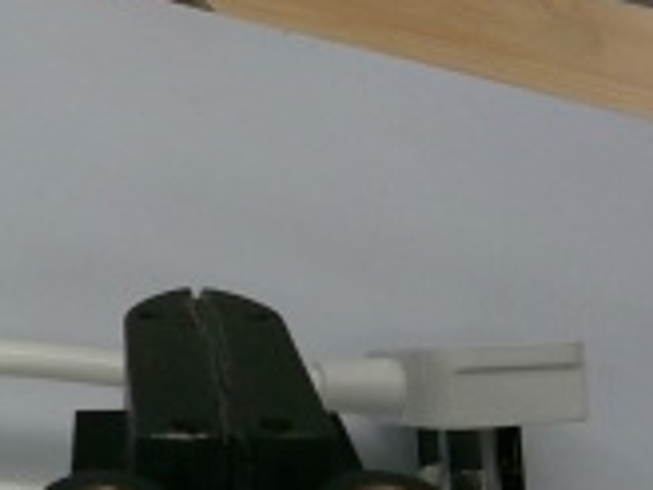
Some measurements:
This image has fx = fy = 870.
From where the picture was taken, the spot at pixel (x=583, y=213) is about 10.4 in away.
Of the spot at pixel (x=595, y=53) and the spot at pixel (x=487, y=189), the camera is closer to the spot at pixel (x=487, y=189).
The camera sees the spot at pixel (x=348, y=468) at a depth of 3.2 in.
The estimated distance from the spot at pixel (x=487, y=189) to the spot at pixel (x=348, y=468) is 7.6 in.
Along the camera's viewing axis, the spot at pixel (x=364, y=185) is 10.1 in out.
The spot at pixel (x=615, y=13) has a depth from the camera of 14.8 in.
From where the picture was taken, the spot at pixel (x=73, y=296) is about 8.4 in away.
